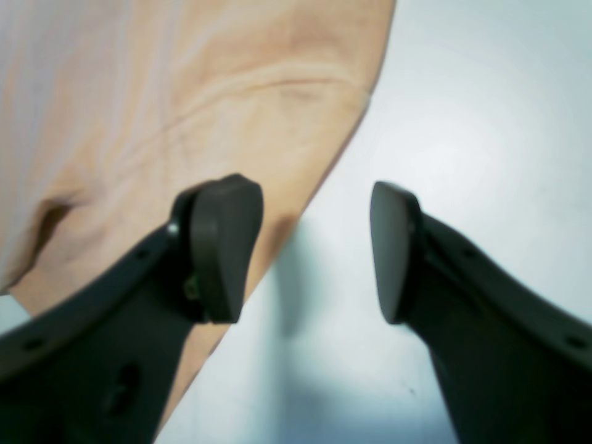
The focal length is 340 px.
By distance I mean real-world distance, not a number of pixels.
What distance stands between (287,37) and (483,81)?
0.096 m

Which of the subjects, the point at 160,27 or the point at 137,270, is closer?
the point at 137,270

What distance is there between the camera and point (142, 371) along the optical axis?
0.072 metres

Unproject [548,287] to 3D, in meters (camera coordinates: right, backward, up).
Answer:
(0.098, -0.128, -0.025)

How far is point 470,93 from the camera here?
0.141m

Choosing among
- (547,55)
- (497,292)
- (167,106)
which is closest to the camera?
(497,292)

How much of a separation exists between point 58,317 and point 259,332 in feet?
0.411

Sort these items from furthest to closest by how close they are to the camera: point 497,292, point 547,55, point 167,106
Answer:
1. point 167,106
2. point 547,55
3. point 497,292

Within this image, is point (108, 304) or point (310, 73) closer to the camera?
point (108, 304)

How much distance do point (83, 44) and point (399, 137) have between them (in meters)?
0.237

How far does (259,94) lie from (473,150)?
110mm

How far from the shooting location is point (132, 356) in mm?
69

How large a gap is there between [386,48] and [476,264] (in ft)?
0.407

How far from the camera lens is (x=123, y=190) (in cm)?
22.3

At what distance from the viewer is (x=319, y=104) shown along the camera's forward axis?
0.552 feet

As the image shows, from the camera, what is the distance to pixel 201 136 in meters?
0.198

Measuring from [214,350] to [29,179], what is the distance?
209mm

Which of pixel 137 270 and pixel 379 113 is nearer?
pixel 137 270

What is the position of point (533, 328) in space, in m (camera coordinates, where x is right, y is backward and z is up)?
(0.039, -0.054, -0.017)

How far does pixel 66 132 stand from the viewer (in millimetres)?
252

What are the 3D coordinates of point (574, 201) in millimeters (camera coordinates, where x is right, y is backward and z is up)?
(108, -127, 8)

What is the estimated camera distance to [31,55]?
10.91 inches

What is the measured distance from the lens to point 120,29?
8.92 inches
